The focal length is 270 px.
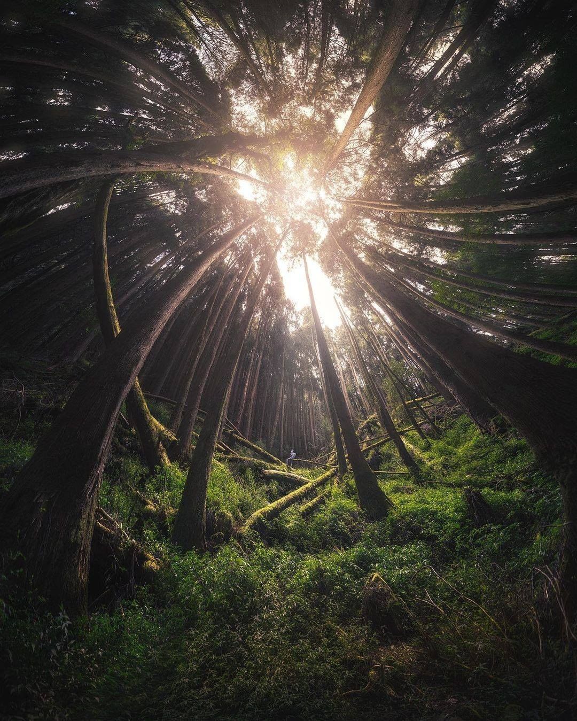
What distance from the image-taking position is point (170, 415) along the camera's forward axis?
9102 mm

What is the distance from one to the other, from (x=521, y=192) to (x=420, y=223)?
2.89 meters

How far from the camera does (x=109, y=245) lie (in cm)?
954

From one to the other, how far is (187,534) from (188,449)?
2730mm

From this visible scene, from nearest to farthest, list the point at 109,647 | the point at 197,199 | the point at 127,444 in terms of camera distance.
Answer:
the point at 109,647 < the point at 127,444 < the point at 197,199

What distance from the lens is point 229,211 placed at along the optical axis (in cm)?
912

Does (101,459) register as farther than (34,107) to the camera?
No

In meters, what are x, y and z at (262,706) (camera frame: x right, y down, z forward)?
(-0.18, 2.34, 1.84)

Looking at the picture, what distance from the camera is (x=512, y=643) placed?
1963 mm

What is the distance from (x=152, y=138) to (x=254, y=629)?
885 cm

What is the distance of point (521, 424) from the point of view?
2.76 meters

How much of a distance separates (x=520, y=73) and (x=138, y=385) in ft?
27.1

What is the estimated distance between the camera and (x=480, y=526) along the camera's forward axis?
4199 millimetres

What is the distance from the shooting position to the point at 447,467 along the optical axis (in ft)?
26.2

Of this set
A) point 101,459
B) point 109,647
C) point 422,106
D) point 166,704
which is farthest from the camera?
point 422,106

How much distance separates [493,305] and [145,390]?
37.1 ft

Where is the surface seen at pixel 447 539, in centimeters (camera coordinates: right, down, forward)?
(251, 282, 430)

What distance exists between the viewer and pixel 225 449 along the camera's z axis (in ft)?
28.8

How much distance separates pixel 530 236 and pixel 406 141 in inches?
118

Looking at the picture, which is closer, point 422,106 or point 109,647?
point 109,647

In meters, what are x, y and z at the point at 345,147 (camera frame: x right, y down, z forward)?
(1.27, -4.73, 6.04)

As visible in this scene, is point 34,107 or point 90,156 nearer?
point 90,156

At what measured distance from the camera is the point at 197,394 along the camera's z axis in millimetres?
7078
